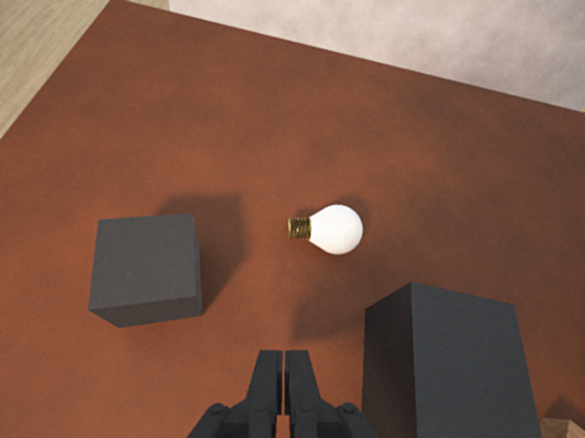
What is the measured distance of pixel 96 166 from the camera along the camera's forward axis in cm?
24.1

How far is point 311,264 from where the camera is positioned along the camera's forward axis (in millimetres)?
234

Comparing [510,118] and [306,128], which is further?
[510,118]

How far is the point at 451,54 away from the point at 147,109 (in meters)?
0.54

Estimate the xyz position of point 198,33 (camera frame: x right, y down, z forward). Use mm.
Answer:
(-104, -207, 344)

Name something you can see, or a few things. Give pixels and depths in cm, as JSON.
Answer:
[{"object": "block", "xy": [445, 367], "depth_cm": 14.9}, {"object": "cube", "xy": [146, 270], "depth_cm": 16.1}, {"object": "bulb", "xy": [328, 229], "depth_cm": 21.5}]

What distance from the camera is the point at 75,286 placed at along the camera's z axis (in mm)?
197

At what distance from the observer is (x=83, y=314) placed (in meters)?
0.19

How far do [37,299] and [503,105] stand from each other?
1.647 feet

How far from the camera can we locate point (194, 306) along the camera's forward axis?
0.18 metres

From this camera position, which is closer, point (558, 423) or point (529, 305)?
point (558, 423)

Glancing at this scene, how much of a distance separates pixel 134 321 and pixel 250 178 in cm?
13.7

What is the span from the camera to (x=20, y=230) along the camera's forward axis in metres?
0.21

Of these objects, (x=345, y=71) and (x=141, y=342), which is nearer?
(x=141, y=342)

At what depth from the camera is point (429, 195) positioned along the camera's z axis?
0.951ft

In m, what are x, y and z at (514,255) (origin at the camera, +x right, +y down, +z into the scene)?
(0.197, 0.032, 0.274)

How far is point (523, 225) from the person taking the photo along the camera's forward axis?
11.54 inches

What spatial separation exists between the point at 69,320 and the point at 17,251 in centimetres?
6.1
